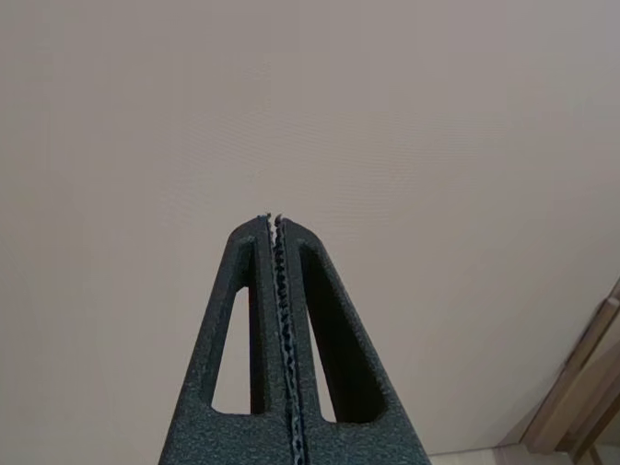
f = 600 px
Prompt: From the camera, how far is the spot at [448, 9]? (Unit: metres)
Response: 0.456 m.

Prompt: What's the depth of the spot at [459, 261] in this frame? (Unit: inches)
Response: 24.8 in.

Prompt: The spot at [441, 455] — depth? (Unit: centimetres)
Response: 90.3 cm.

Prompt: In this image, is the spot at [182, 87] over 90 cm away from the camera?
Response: No.

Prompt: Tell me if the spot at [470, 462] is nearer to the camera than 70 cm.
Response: No.

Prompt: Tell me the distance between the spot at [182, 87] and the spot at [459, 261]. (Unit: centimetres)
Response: 34.1 cm.

